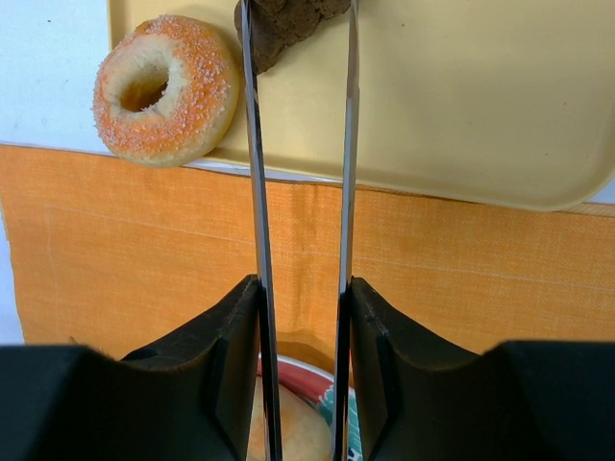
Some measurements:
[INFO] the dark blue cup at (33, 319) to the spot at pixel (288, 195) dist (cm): not in this picture
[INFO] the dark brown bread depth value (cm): 20.0
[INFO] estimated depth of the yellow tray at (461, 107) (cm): 21.0
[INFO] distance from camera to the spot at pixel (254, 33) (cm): 20.2
